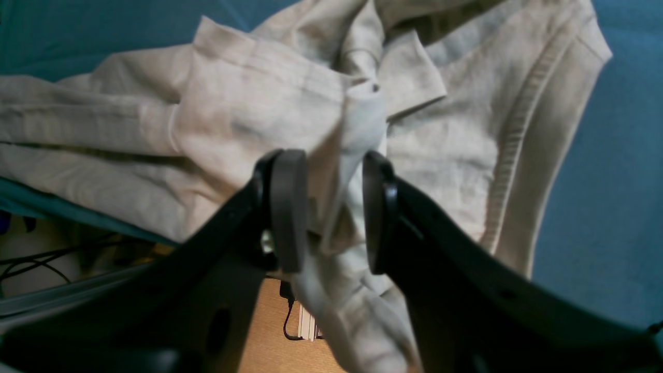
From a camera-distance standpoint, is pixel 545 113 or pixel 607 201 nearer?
pixel 545 113

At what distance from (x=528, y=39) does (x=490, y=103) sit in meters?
0.022

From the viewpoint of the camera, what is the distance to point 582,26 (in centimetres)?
8.8

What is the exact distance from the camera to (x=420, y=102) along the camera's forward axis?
107 mm

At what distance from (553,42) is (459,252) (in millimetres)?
80

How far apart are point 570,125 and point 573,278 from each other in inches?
3.94

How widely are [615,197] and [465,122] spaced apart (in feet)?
0.326

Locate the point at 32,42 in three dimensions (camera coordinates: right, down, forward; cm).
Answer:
(-31.7, -15.2, 29.2)

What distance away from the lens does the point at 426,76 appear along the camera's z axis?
10.4cm

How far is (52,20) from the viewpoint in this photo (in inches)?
11.07

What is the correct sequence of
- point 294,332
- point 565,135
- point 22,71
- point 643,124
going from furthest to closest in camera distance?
point 294,332, point 22,71, point 643,124, point 565,135

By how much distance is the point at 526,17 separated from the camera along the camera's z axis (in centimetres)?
9.5

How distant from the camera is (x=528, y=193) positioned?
0.326 ft

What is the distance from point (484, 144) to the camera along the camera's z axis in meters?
0.107

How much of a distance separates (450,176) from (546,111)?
0.037 m

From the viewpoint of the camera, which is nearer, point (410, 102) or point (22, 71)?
point (410, 102)

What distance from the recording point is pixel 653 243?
0.134 metres

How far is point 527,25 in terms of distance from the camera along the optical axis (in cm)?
9.4

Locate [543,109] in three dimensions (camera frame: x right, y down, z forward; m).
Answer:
(0.069, -0.026, 0.093)

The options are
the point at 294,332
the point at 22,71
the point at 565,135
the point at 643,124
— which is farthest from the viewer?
the point at 294,332

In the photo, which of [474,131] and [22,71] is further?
[22,71]

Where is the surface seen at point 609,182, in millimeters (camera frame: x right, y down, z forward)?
(138, -2, 140)

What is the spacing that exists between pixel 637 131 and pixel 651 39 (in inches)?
1.78
